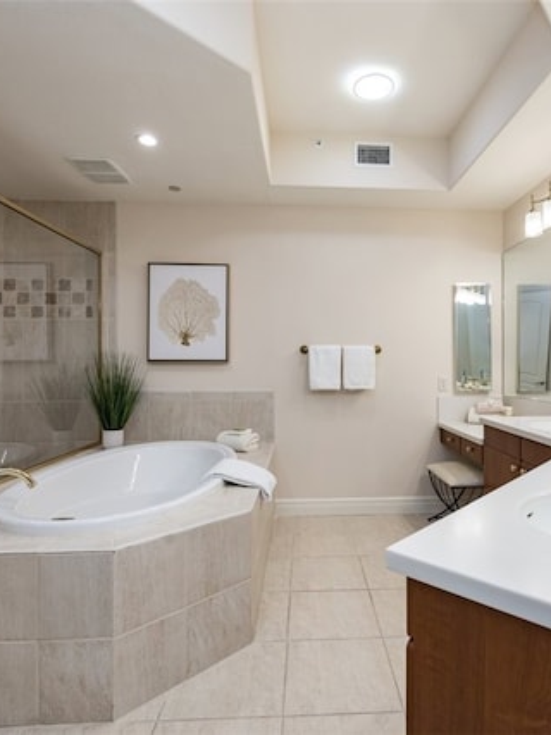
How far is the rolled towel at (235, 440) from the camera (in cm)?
283.0
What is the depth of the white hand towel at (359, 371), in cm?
308.8
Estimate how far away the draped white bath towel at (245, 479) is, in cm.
206.6
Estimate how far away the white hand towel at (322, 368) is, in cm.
306.6
